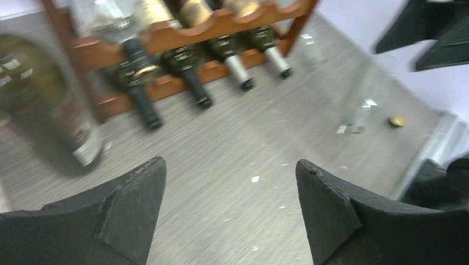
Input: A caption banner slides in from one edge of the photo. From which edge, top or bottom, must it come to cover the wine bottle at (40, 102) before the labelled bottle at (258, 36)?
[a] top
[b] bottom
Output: [b]
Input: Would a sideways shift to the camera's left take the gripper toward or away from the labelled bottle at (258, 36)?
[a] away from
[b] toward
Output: [a]
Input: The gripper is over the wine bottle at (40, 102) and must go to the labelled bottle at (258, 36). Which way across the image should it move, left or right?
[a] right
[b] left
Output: [a]
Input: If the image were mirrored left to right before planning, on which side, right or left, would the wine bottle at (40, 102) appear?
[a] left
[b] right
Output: [b]
